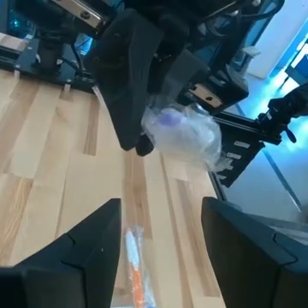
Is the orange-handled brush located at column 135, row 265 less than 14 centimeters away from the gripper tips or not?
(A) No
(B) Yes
A

